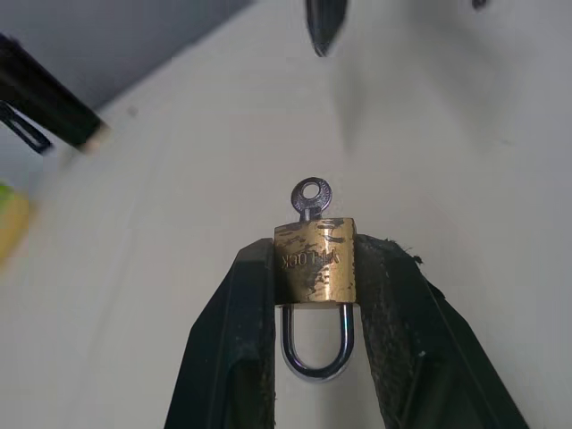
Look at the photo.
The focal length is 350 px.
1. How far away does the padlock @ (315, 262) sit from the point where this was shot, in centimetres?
9.1 cm
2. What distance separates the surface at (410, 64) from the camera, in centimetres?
23.3 cm
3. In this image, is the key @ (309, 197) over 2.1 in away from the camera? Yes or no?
Yes
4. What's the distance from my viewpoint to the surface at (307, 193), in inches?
4.3 in
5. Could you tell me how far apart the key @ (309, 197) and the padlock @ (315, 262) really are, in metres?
0.024 m
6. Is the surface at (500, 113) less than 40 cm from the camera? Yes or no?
Yes
